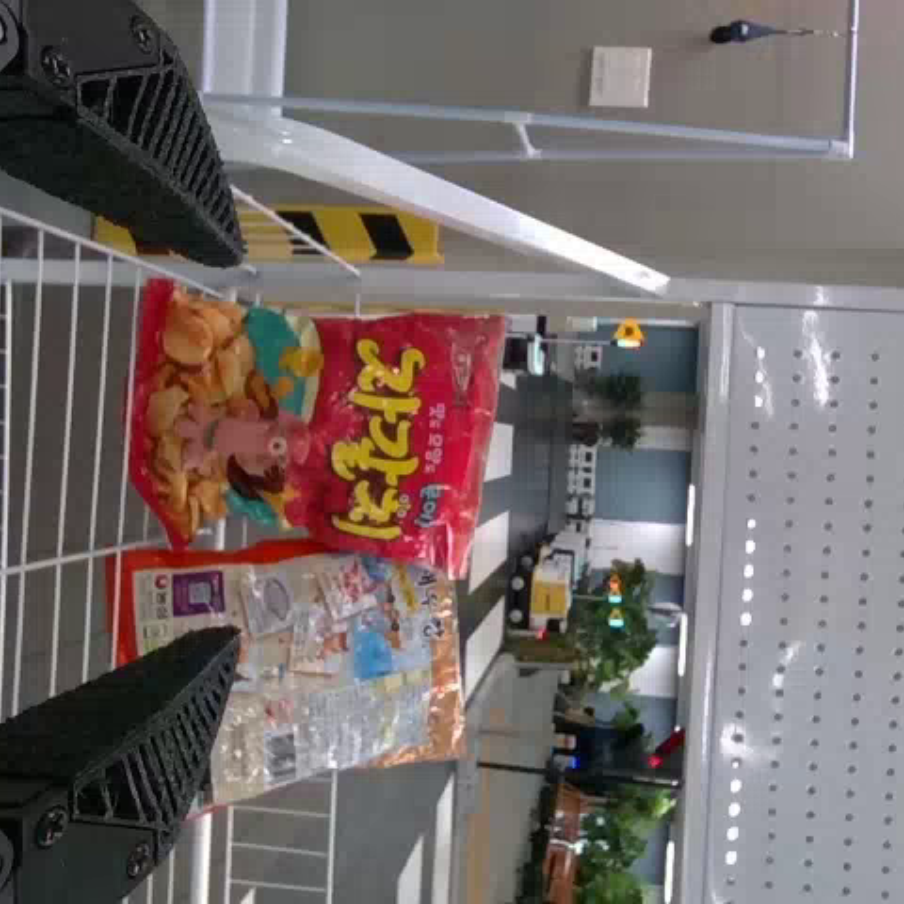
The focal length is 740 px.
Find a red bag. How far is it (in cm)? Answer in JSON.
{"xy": [339, 428], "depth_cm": 43.1}
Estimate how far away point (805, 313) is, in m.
0.49
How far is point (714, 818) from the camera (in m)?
0.49
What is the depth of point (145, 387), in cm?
43.6
